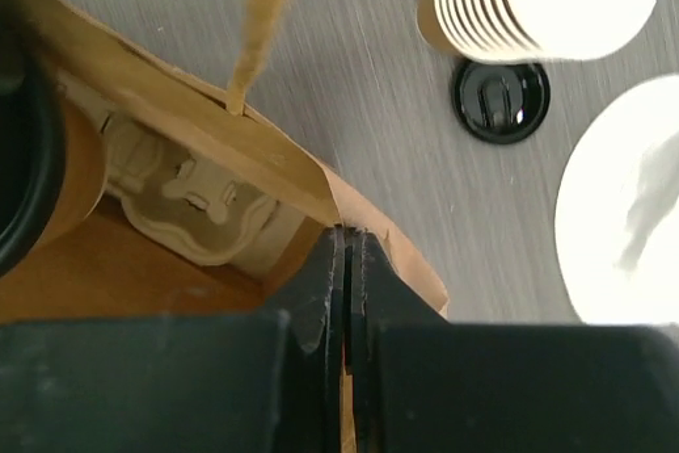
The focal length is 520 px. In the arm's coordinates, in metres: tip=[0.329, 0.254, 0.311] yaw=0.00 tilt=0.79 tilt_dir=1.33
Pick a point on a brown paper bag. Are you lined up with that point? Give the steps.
Brown paper bag: at (101, 271)
Where the gripper would land if lowered straight down: (277, 160)
Error right in the picture ≈ -0.115 m
Error up in the picture ≈ -0.057 m
Picture right, in the arm's axes = (cos(yaw), sin(yaw)) = (cos(0.00), sin(0.00)) = (1.000, 0.000)
Picture up, in the arm's axes = (-sin(yaw), cos(yaw)) = (0.000, 1.000)
Move = error right × picture right + error up × picture up = -0.115 × (1.000, 0.000) + (-0.057) × (0.000, 1.000) = (-0.115, -0.057) m
New position = tip + move = (0.329, 0.254) + (-0.115, -0.057) = (0.214, 0.197) m
Length of the move = √((-0.115)² + (-0.057)²) = 0.128 m
Lined up (within 0.02 m)? 0.128 ≥ 0.02, so no
